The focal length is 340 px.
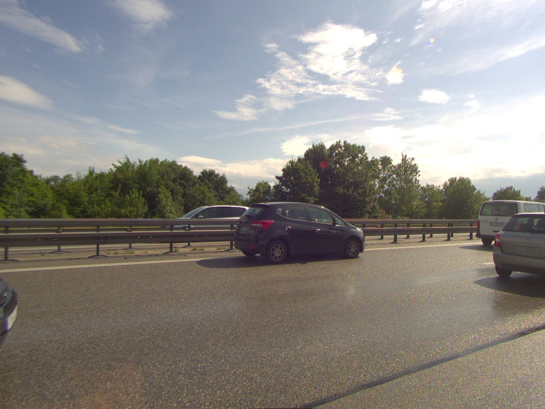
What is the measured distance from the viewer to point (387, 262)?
8.75m

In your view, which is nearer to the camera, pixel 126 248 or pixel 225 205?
pixel 126 248

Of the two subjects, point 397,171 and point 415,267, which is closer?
point 415,267

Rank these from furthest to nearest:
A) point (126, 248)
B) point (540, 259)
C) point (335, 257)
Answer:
point (126, 248), point (335, 257), point (540, 259)

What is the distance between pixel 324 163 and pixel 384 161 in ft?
38.1

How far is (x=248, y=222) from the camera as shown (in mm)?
8333

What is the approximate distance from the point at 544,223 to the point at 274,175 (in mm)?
39090

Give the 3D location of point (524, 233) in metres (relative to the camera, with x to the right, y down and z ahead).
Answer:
(5.10, 0.57, 6.61)

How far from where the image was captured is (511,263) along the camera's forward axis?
6673 mm

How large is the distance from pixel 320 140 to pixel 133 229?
41.3m

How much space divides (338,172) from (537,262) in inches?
1587

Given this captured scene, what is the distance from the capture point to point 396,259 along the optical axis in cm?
947

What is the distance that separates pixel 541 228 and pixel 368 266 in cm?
357

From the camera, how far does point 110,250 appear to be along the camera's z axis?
34.0ft

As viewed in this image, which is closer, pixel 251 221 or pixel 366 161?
pixel 251 221

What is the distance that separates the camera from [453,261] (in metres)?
9.05

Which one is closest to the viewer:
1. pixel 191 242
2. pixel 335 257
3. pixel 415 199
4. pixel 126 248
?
pixel 335 257

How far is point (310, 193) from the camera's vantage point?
46359 mm

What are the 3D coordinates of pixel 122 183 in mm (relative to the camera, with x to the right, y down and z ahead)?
(-23197, -3148, 52707)

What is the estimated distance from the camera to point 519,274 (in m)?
7.54

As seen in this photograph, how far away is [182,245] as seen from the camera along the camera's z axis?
12107mm

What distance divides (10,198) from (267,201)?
117 ft

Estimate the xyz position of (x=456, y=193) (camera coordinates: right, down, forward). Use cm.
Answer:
(3405, -206, 6074)
